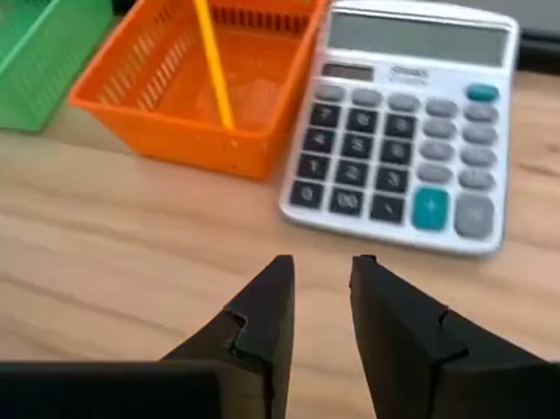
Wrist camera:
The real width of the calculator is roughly 11.7 cm.
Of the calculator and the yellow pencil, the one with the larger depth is the yellow pencil.
